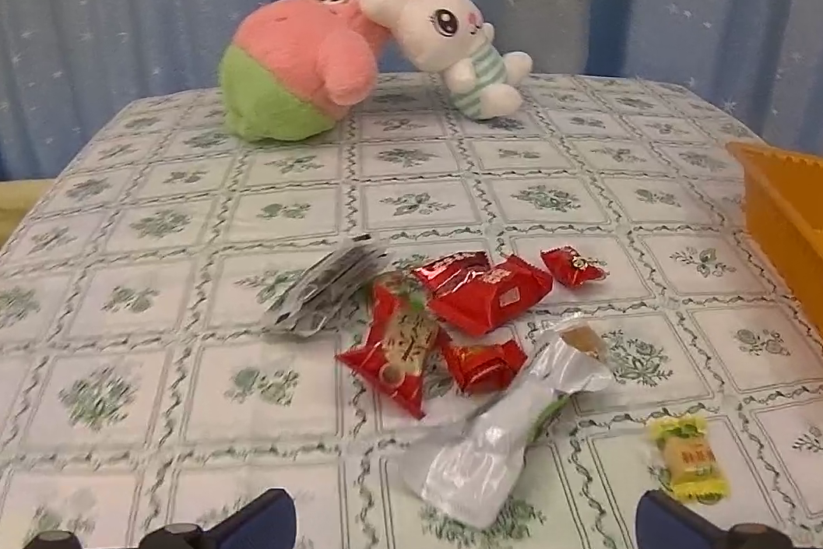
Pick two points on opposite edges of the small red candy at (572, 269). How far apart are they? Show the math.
Actual size ≈ 3.6 cm
Opposite edges: (543, 251), (591, 280)
Size in pixels = √((591 − 543)² + (280 − 251)²) = 56 px
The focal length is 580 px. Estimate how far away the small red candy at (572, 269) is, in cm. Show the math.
Distance = focal length × actual size ÷ size in pixels = 580 × 3.6 ÷ 56 = 37.3 cm
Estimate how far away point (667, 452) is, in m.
0.270
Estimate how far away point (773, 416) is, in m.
0.294
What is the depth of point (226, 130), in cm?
53.4
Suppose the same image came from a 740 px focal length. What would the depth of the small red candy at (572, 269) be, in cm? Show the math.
Distance = focal length × actual size ÷ size in pixels = 740 × 3.6 ÷ 56 = 47.6 cm
